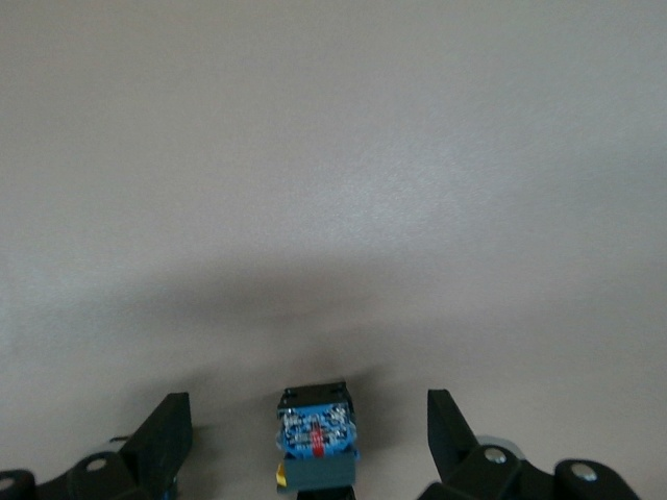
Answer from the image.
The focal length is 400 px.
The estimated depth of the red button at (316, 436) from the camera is 178 mm.
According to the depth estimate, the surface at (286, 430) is 178 mm from the camera.
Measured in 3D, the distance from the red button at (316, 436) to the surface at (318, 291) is 69 mm.
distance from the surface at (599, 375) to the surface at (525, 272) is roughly 67 mm
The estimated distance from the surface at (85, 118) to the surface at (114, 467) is 177 mm.
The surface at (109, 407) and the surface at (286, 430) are 101 mm apart.
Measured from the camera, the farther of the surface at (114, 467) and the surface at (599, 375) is the surface at (599, 375).
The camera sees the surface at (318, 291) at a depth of 208 mm.
